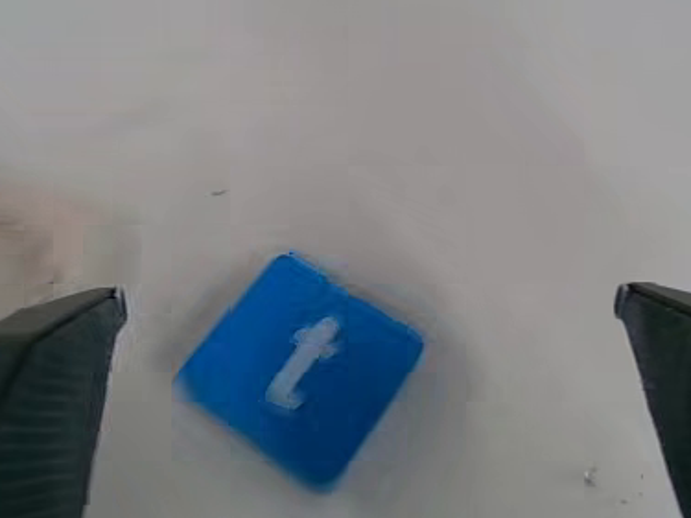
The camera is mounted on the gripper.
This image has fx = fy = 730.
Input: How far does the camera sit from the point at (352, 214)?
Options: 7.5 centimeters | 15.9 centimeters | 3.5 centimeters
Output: 15.9 centimeters
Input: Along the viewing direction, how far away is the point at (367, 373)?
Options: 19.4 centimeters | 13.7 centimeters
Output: 13.7 centimeters
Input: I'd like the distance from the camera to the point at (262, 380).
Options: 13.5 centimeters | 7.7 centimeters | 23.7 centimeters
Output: 13.5 centimeters
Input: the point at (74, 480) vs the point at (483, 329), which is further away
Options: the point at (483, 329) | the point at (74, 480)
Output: the point at (483, 329)
